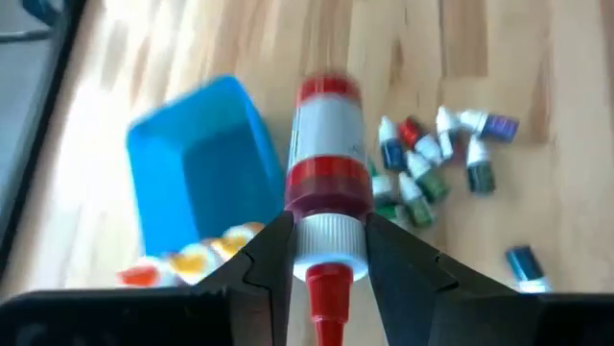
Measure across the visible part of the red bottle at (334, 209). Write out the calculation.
Actual size ≈ 2.9 cm
Opposite edges: (288, 209), (371, 209)
Size in pixels = 371 - 288 = 83 px
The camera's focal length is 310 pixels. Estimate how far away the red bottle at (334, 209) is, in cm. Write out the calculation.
Distance from the camera = focal length × actual size / size in pixels = 310 × 2.9 / 83 = 10.8 cm
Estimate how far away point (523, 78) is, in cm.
28.6
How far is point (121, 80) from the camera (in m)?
0.418
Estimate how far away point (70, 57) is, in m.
0.454
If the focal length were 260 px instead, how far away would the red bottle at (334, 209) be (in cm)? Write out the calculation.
Distance from the camera = focal length × actual size / size in pixels = 260 × 2.9 / 83 = 9.1 cm
